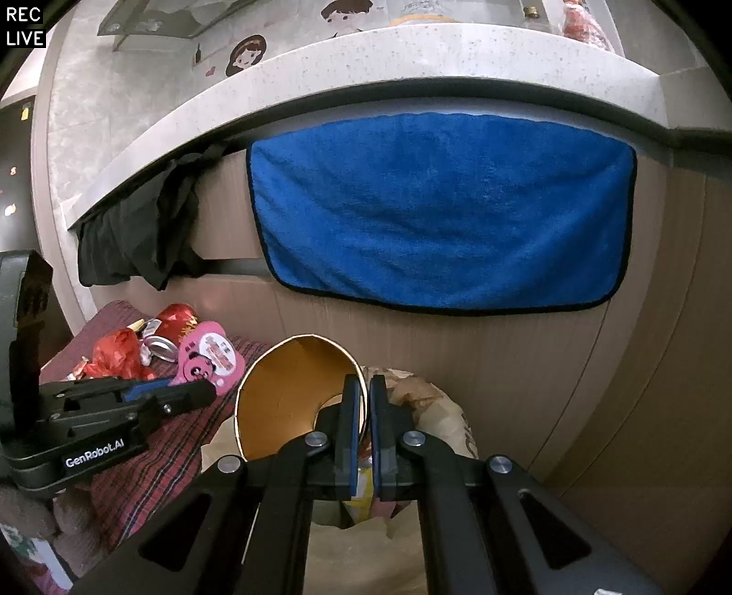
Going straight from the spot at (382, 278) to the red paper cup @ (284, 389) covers 5.6 in.
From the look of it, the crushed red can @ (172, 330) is 13.3 in from the camera.
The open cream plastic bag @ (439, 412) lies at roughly 9.5 in from the camera.
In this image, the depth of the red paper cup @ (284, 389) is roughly 5.5 in.
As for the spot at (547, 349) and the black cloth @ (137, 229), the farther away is the black cloth @ (137, 229).
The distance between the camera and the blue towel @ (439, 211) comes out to 8.1 in.
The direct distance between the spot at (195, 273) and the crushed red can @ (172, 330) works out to 3.5 in.
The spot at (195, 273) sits 13.8 in from the camera.
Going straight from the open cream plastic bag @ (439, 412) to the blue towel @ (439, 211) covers 6.9 in.
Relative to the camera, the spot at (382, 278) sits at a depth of 9.8 in.
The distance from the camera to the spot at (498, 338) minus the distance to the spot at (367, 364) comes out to -2.8 in.
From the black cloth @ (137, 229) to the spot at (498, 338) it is 19.7 in.
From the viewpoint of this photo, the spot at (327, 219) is 9.4 in away.
